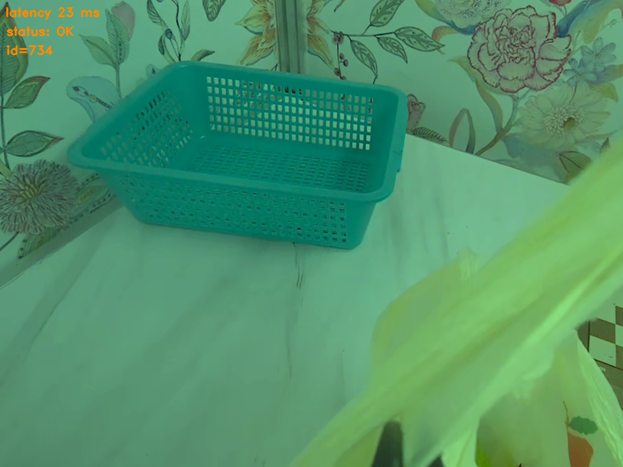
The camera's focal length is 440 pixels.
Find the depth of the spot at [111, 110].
23.2 in
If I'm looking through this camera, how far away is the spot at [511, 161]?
28.7 in
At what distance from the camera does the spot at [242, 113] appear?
27.8 in
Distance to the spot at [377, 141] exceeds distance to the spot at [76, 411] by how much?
8.9 in
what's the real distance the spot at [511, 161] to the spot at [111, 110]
23.7 in
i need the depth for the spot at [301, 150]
27.4 in
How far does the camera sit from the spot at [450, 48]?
27.1 in
